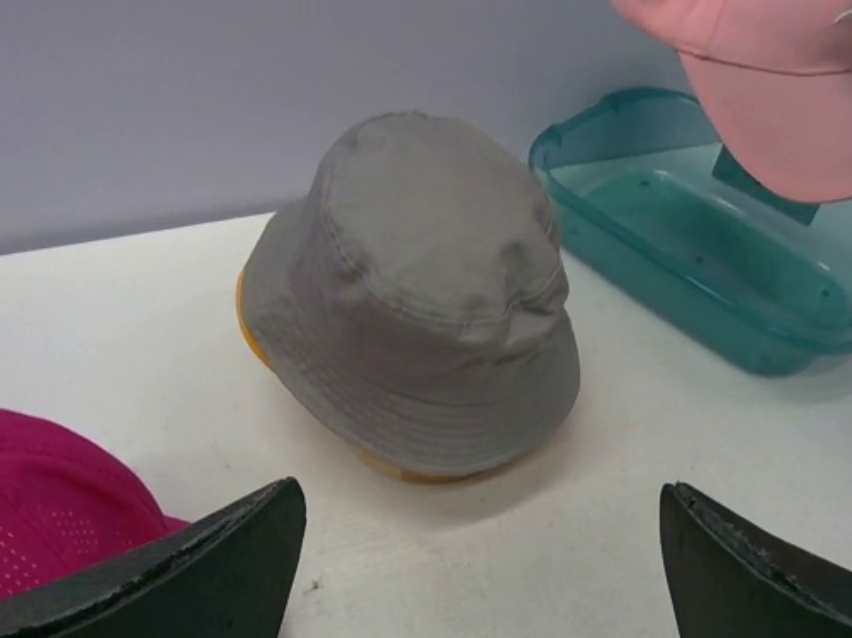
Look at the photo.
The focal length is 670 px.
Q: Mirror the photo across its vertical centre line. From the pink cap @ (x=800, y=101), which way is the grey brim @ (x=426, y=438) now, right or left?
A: Right.
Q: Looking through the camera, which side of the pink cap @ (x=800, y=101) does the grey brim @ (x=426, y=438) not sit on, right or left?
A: Right.
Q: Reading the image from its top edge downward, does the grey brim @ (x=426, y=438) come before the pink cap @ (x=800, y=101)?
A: No.
